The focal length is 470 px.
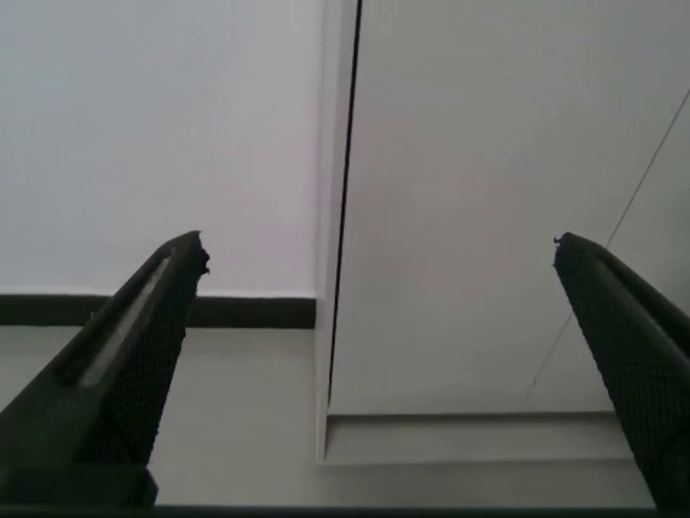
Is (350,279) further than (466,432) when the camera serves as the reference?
No

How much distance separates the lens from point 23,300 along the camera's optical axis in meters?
0.79

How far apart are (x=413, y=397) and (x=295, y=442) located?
0.23m

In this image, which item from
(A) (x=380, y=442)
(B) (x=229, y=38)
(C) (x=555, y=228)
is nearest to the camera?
(C) (x=555, y=228)

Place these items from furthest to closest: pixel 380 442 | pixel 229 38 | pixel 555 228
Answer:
pixel 380 442, pixel 229 38, pixel 555 228

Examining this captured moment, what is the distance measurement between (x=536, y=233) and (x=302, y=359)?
49.7 centimetres

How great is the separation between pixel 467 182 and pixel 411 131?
0.241 feet

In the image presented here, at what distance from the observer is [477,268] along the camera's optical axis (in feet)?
1.58

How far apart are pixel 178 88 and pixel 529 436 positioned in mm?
755

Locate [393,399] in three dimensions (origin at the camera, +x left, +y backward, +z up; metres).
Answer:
(-0.062, -0.612, -0.182)

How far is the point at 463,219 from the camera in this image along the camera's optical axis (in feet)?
1.44

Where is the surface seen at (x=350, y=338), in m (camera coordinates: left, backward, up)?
(-0.005, -0.526, -0.088)

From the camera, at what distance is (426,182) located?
40.9 centimetres

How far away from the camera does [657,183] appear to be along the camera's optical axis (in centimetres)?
42.9

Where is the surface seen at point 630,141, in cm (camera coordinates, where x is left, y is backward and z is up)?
(-24.5, -40.2, 10.1)

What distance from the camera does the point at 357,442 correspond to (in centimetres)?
73.3

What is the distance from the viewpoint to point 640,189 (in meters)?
0.43

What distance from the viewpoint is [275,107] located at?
0.65 meters

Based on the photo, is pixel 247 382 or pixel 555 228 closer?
pixel 555 228

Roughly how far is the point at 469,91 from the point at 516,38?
0.05 metres

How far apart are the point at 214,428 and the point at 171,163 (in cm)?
41.0

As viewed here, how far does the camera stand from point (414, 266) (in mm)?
469

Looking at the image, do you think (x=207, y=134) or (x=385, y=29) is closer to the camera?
(x=385, y=29)
